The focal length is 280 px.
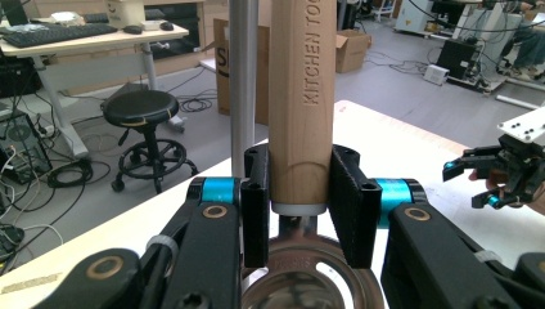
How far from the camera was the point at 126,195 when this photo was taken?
54.13 inches

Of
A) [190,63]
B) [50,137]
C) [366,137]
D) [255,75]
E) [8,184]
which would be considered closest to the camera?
[255,75]

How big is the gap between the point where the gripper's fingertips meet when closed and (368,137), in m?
0.662

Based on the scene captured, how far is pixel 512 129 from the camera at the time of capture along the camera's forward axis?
0.422 metres

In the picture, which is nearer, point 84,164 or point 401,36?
point 84,164

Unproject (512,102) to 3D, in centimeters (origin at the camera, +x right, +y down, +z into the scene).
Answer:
(230.5, -50.3, 266.4)

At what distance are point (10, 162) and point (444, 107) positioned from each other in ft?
10.128

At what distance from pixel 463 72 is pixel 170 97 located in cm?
294.9

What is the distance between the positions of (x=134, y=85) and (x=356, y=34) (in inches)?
91.93

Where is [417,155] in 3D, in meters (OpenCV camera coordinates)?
(0.352, 0.001, 0.679)

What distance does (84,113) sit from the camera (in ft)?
6.417

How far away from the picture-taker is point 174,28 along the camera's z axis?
153.8cm

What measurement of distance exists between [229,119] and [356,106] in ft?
4.228

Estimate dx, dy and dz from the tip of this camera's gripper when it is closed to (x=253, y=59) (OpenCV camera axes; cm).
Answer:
(-2.2, -7.1, 7.3)

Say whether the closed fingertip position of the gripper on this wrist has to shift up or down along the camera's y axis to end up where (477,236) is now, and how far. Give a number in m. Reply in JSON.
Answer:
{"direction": "down", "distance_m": 0.135}

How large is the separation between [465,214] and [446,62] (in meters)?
3.018

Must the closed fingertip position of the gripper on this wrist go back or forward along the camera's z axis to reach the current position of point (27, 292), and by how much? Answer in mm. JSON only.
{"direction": "forward", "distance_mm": 252}

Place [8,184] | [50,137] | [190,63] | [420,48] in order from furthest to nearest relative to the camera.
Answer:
[420,48]
[190,63]
[50,137]
[8,184]

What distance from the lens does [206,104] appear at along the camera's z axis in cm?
217.1

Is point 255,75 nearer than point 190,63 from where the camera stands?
Yes

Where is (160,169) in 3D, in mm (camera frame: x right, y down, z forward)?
(-562, 73, 1390)

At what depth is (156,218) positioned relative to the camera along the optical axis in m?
0.476

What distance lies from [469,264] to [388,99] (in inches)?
107.66

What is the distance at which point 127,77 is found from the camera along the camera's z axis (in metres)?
2.277

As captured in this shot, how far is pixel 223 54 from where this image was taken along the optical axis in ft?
5.945

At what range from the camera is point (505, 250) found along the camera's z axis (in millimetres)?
465

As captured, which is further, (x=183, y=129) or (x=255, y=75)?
(x=183, y=129)
